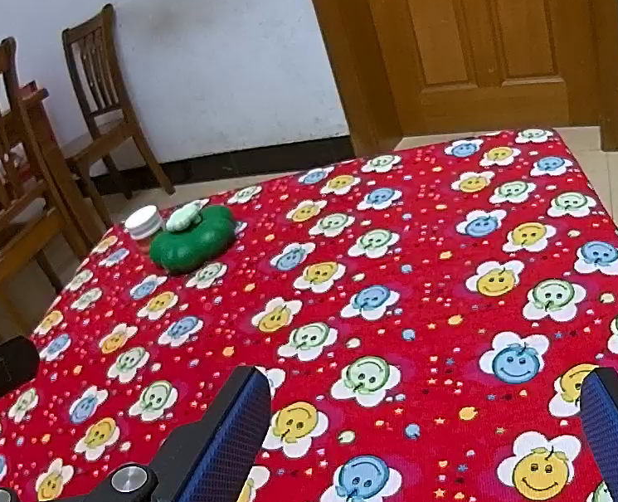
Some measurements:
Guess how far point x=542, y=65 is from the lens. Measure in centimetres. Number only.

156.7

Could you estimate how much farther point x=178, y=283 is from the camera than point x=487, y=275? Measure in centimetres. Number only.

14.7

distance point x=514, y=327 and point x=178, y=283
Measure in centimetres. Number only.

31.3

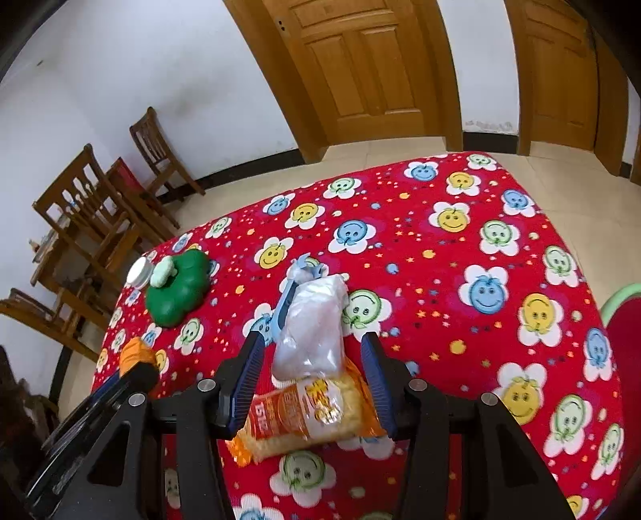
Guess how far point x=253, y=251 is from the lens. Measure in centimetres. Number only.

23.9

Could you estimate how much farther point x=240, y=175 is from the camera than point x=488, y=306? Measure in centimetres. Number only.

160.1

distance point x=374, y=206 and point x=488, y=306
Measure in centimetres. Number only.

13.4

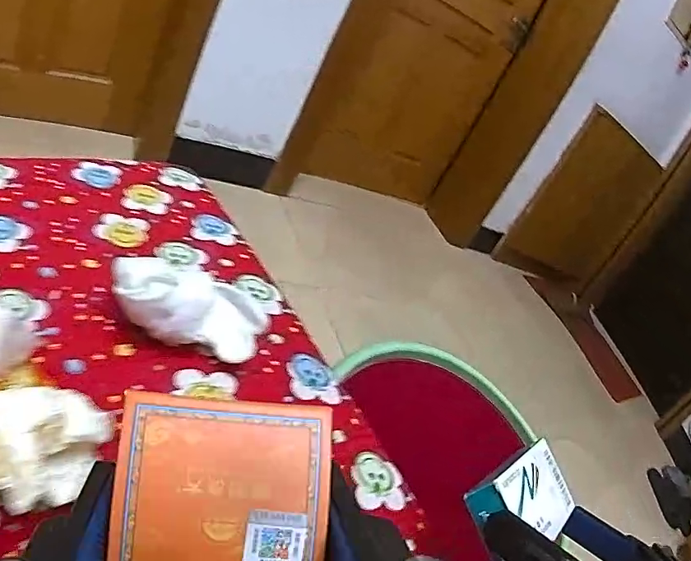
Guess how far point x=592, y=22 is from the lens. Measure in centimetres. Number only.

163.5

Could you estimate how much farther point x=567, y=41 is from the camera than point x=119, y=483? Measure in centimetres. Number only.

165.7

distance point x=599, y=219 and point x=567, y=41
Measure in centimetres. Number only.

94.0

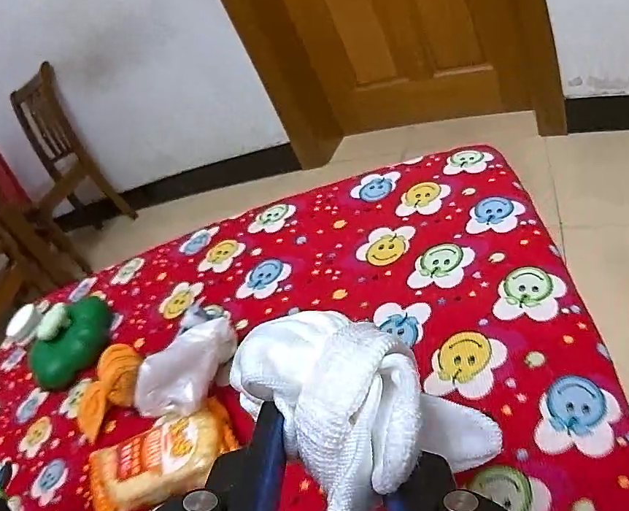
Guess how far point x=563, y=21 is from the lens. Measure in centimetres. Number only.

104.2

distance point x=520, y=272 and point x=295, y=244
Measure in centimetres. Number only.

16.5

